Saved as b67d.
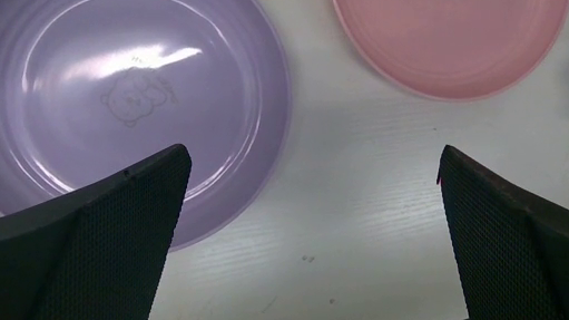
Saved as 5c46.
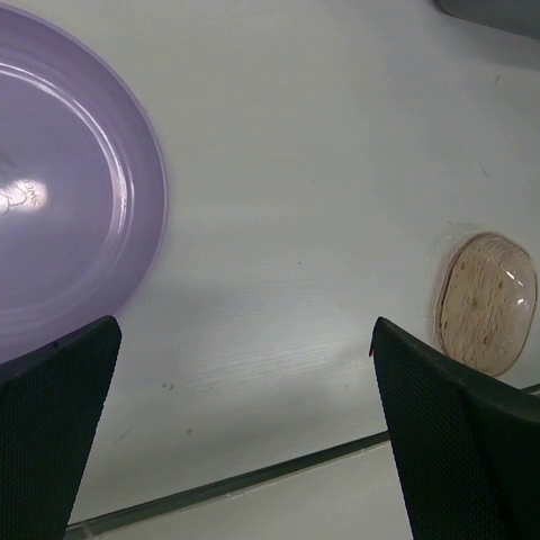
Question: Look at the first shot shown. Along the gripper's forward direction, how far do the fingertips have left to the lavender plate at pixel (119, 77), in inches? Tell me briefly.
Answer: 4.3 inches.

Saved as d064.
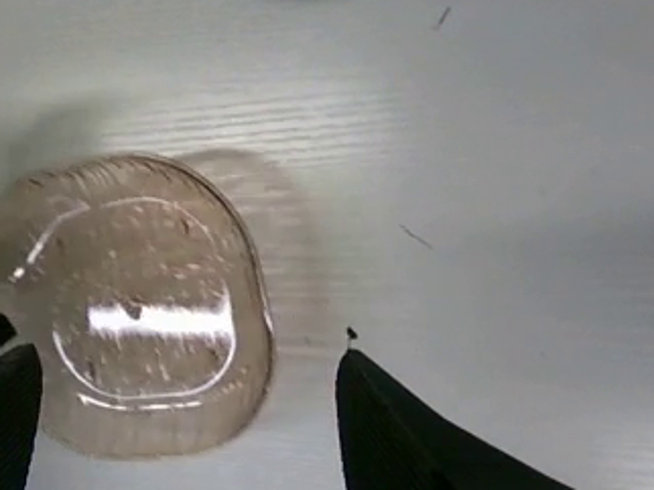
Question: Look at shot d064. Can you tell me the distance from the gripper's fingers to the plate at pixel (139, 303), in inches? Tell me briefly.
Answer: My estimate: 8.5 inches.

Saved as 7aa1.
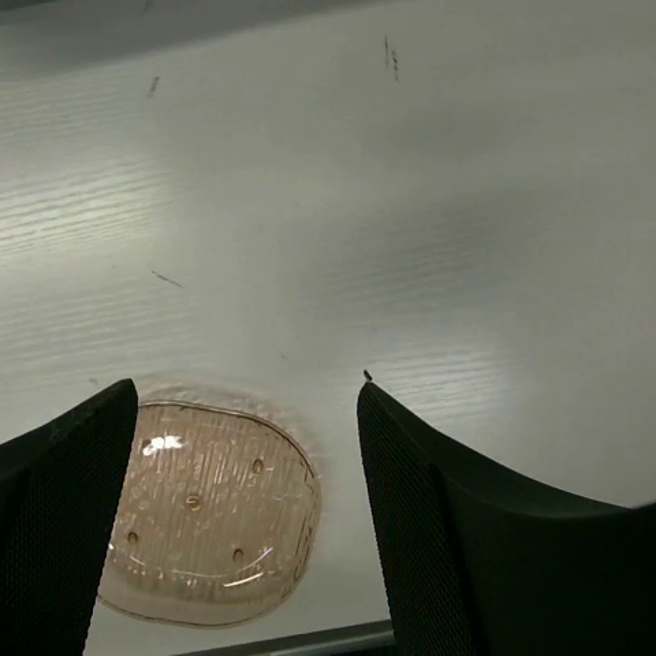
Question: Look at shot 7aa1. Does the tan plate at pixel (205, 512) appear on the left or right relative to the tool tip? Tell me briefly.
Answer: Hmm, left.

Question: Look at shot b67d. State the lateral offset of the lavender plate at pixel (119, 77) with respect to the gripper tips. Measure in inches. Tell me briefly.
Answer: About 5.2 inches to the left.

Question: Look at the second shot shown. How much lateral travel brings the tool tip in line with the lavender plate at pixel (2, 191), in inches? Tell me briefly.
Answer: My estimate is 5.8 inches to the left.

